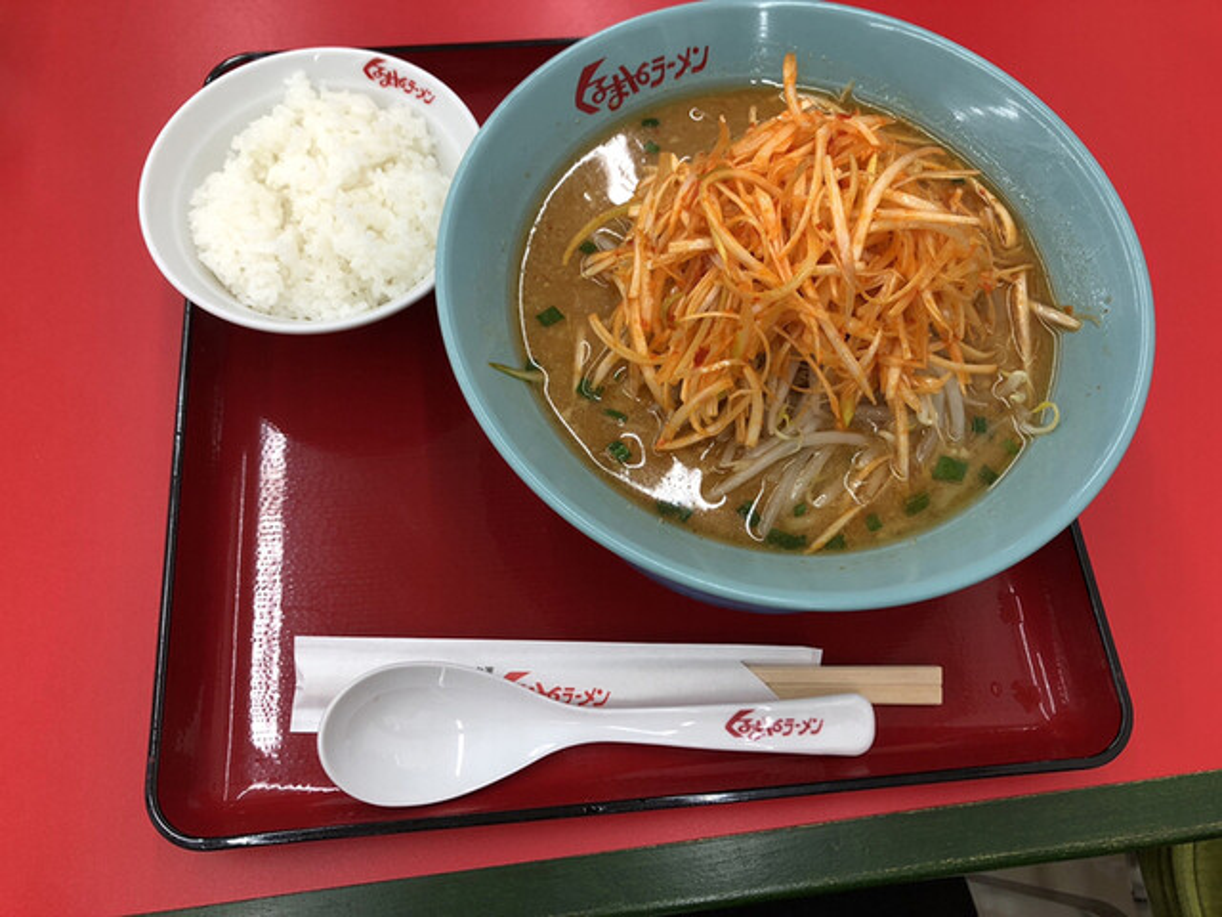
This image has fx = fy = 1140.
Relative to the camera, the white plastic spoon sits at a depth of 36.4 centimeters.
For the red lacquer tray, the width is 33.3 centimeters.
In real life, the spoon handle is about 9.1 centimeters long.
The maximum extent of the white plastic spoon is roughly 17.6 centimeters.
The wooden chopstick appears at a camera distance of 37.5 centimeters.
